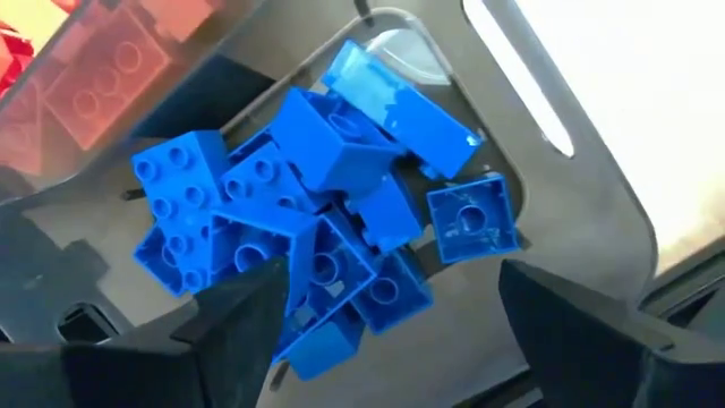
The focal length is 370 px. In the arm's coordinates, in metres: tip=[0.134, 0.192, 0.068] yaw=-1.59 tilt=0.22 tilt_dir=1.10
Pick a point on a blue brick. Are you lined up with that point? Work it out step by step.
Blue brick: pixel (386, 209)
Going straight down, the gripper lands at: (411, 226)
Offset right in the image ≈ -0.010 m
Offset up in the image ≈ 0.007 m
Image right, in the arm's axes = (cos(yaw), sin(yaw)) = (cos(-1.59), sin(-1.59)) = (-0.019, -1.000)
Image up, in the arm's axes = (-sin(yaw), cos(yaw)) = (1.000, -0.019)
Move = offset right · image right + offset up · image up = -0.010 · (-0.019, -1.000) + 0.007 · (1.000, -0.019) = (0.007, 0.010) m
Target = tip + move = (0.134, 0.192) + (0.007, 0.010) = (0.141, 0.202) m
Distance to move = √(0.007² + 0.010²) = 0.012 m
Lined up (within 0.02 m)? 0.012 < 0.02, so yes
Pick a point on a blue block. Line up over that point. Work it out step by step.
Blue block: pixel (471, 214)
Going straight down, the gripper lands at: (411, 226)
Offset right in the image ≈ 0.025 m
Offset up in the image ≈ 0.003 m
Image right, in the arm's axes = (cos(yaw), sin(yaw)) = (cos(-1.59), sin(-1.59)) = (-0.019, -1.000)
Image up, in the arm's axes = (-sin(yaw), cos(yaw)) = (1.000, -0.019)
Move = offset right · image right + offset up · image up = 0.025 · (-0.019, -1.000) + 0.003 · (1.000, -0.019) = (0.003, -0.025) m
Target = tip + move = (0.134, 0.192) + (0.003, -0.025) = (0.137, 0.167) m
Distance to move = √(0.003² + (-0.025)²) = 0.025 m
Lined up already (within 0.02 m)? 0.025 ≥ 0.02, so no
